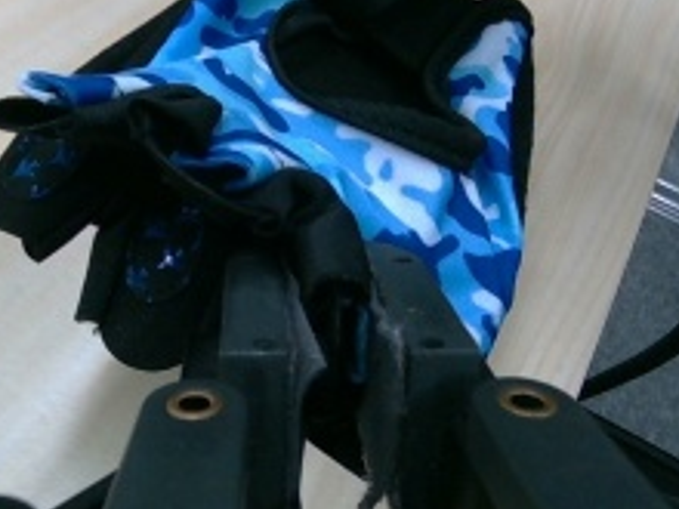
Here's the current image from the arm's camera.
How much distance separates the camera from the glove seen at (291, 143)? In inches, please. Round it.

~4 inches

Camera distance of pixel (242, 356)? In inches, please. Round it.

~3 inches

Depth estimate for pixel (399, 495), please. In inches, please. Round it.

~3 inches

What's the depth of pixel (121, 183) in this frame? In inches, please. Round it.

~4 inches

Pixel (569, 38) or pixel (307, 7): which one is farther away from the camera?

Pixel (569, 38)

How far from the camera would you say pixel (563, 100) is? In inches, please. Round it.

~11 inches

